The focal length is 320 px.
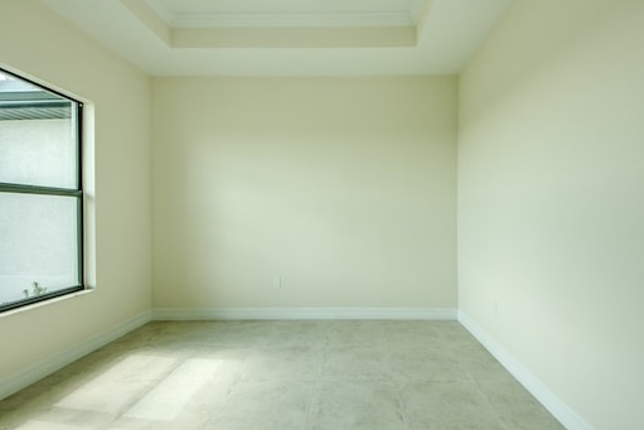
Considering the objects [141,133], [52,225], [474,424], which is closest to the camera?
[474,424]

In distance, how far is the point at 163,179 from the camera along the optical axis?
3857 millimetres

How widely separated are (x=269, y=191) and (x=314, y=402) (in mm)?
2329

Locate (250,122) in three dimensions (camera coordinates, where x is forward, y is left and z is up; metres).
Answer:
(3.79, 0.82, 1.07)

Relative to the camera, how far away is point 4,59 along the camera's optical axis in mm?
2258

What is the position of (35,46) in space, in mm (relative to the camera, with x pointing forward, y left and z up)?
(2475, 2075, 1232)

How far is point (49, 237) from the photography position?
275 cm

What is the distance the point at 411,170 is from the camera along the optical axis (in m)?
3.67

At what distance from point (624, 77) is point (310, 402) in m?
2.46

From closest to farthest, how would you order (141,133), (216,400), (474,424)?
(474,424)
(216,400)
(141,133)

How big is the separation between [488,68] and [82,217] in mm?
3913

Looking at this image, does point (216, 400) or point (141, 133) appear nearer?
point (216, 400)

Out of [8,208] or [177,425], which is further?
[8,208]

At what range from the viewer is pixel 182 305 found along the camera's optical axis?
383 centimetres

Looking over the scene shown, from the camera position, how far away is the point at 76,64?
2.83 metres

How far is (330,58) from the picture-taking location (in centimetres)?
328

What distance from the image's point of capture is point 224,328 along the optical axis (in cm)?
352

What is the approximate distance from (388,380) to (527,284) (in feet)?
4.02

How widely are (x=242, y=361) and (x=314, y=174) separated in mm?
2063

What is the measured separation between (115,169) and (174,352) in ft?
6.11

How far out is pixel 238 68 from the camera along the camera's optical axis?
3.58 metres

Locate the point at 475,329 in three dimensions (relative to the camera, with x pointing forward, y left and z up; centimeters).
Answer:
(312, -155, -115)
